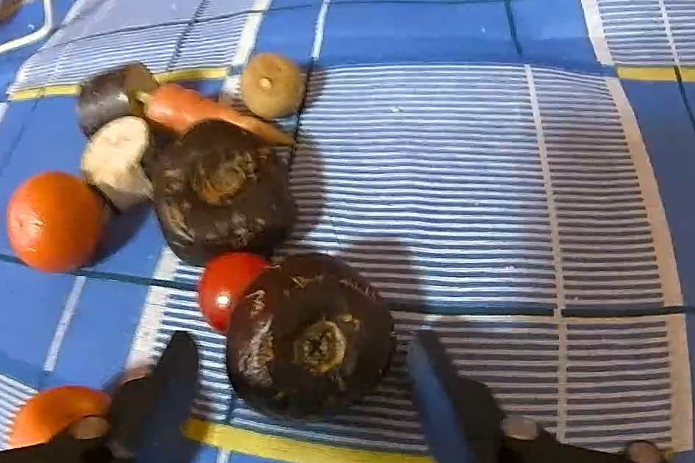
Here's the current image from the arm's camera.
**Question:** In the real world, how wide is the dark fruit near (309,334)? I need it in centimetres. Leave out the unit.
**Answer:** 4.2

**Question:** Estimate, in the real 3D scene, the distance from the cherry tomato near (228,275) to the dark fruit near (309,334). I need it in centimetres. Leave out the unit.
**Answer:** 3.3

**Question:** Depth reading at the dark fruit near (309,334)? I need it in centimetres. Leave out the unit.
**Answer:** 10.3

